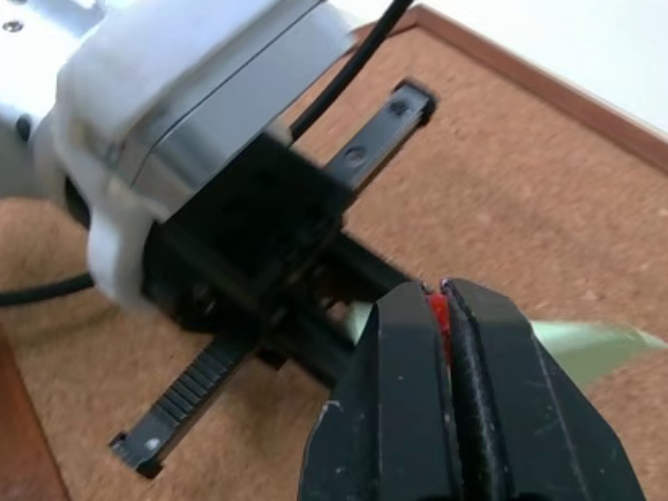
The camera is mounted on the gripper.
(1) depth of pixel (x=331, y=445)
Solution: ~6.6 centimeters.
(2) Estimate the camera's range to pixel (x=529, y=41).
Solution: ~36.2 centimeters.
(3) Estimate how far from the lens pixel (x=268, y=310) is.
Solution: ~15.3 centimeters.
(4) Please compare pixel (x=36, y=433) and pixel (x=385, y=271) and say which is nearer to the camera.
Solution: Pixel (x=385, y=271).
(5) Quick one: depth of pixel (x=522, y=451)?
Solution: ~6.1 centimeters.
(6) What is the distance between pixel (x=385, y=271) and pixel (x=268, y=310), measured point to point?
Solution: ~3.3 centimeters.
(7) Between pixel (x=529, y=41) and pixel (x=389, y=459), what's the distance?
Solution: ~35.0 centimeters.
